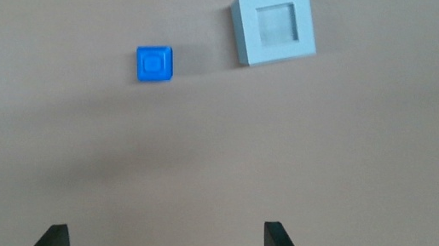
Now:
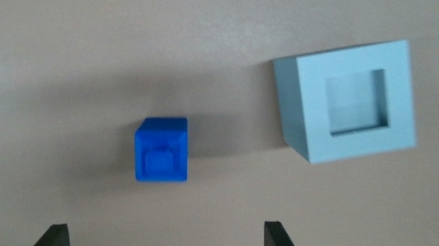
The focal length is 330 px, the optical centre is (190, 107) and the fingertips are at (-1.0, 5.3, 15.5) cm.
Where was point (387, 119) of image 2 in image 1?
[297, 36]
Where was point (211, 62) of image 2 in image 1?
[188, 8]
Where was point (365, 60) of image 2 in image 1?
out of view
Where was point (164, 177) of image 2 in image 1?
[157, 77]
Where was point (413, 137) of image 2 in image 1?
[313, 47]
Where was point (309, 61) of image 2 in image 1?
out of view
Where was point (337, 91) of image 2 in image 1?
[266, 20]
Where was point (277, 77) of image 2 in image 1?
[232, 16]
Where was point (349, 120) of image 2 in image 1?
[275, 38]
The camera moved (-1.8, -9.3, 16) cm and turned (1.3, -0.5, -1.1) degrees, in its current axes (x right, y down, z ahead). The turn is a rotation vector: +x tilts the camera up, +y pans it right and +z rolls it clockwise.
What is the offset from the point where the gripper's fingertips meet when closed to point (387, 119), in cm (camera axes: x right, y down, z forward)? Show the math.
In image 1: (297, 36)
Lens distortion: small
Corrected for the turn = (297, 36) rotated by (-1.3, 0.5, 1.1) degrees = (301, 46)
Shift in x = 301 - 387 = -86 px
Pixels from centre = 301 - 190 = 111 px
Depth = (focal length * move right - pixels from centre * move ahead) / shift = (330 * (-1.8) - 111 * 16) / (-86) = (-594 - 1776) / (-86) = -2370 / (-86) = 27.6 cm
Right of the camera ≈ 16.7 cm
Down from the camera ≈ 1.0 cm
Offset = (right, down, depth) - fingertips = (16.7, 1.0, 27.6) - (-1.0, 5.3, 15.5) = (17.7, -4.3, 12.1) cm
Between the fingers? no
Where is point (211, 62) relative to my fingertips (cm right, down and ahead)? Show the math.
In image 1: (188, 8)
Lens distortion: small
Corrected for the turn = (188, 8) rotated by (-1.3, 0.5, 1.1) degrees = (193, 16)
Shift in y = 16 - 62 = -46 px
Pixels from centre = 16 - 107 = -91 px
Depth = (focal length * move down - pixels from centre * move ahead) / shift = (330 * (-9.3) - (-91) * 16) / (-46) = (-3069 - (-1456)) / (-46) = -1613 / (-46) = 35.1 cm
Right of the camera = (x - centre x) * depth / focal length = (211 - 190) * 35.1 / 330 = 2.2 cm
Down from the camera = (y - centre y) * depth / focal length = (62 - 107) * 35.1 / 330 = -4.8 cm
Offset = (right, down, depth) - fingertips = (2.2, -4.8, 35.1) - (-1.0, 5.3, 15.5) = (3.2, -10.1, 19.6) cm
Between the fingers? no
